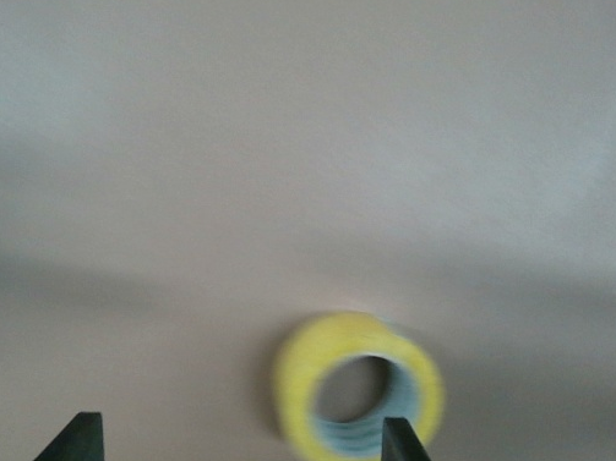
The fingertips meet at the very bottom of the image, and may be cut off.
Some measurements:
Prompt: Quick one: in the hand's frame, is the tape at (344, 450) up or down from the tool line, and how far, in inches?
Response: 3.5 inches down

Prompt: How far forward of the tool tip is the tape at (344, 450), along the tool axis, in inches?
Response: 6.8 inches

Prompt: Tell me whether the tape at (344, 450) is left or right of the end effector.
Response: Right

